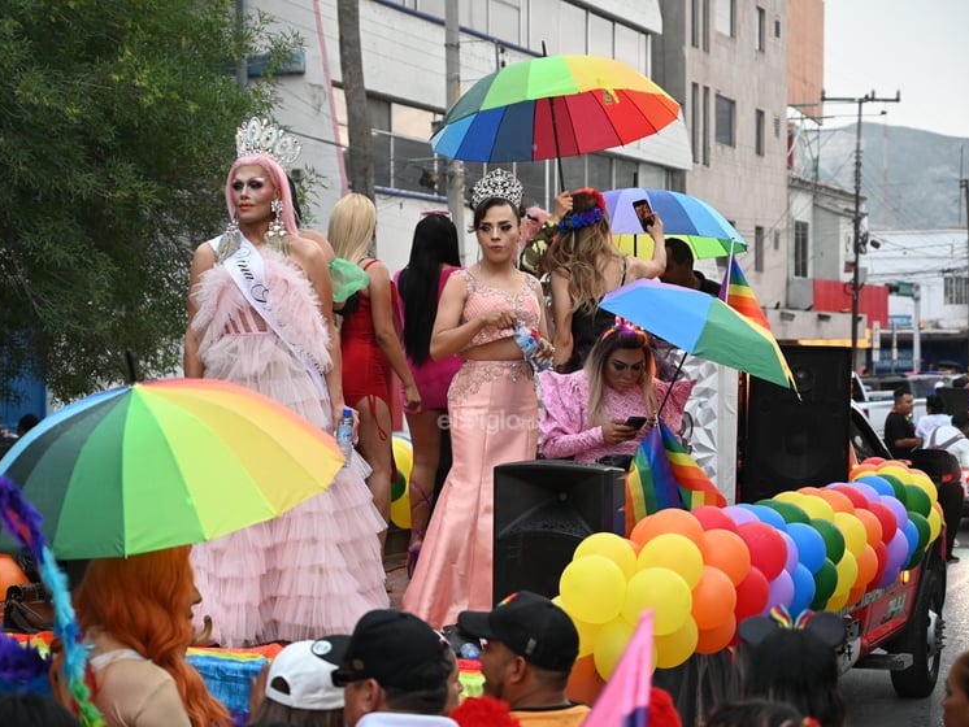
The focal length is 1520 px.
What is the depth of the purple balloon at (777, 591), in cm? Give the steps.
Edge pixels: (786, 569), (764, 612)
Physical size: about 19.1 cm
Size in pixels = sqrt((786 - 764)^2 + (612 - 569)^2) = 48 px
Distance from the camera = focal length * physical size / size in pixels = 1520 * 19.1 / 48 = 604.8 cm
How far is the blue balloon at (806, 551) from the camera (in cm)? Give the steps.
Edge pixels: (796, 522), (816, 573)
Physical size: about 22.9 cm
Size in pixels = sqrt((816 - 796)^2 + (573 - 522)^2) = 55 px
Distance from the camera = focal length * physical size / size in pixels = 1520 * 22.9 / 55 = 632.9 cm
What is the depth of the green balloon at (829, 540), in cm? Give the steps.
Edge pixels: (815, 519), (837, 563)
Physical size: about 21.9 cm
Size in pixels = sqrt((837 - 815)^2 + (563 - 519)^2) = 49 px
Distance from the camera = focal length * physical size / size in pixels = 1520 * 21.9 / 49 = 679.3 cm
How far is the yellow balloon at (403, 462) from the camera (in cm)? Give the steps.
Edge pixels: (402, 433), (406, 485)
Physical size: about 30.8 cm
Size in pixels = sqrt((406 - 402)^2 + (485 - 433)^2) = 52 px
Distance from the camera = focal length * physical size / size in pixels = 1520 * 30.8 / 52 = 900.3 cm
